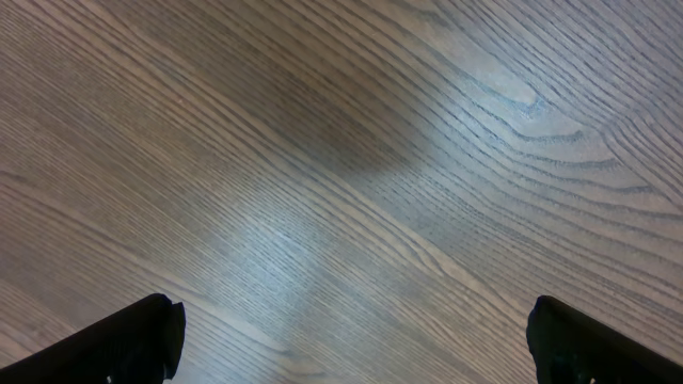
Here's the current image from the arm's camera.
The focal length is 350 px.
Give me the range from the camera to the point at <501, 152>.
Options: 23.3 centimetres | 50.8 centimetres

23.3 centimetres

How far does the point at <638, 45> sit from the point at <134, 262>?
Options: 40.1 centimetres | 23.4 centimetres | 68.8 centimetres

40.1 centimetres

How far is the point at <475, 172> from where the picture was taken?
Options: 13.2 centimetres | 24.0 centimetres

24.0 centimetres

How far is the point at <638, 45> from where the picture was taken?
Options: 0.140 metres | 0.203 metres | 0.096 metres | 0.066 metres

0.203 metres

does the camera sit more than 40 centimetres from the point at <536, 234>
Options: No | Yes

No

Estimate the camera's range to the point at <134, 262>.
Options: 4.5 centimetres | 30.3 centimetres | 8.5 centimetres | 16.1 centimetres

30.3 centimetres

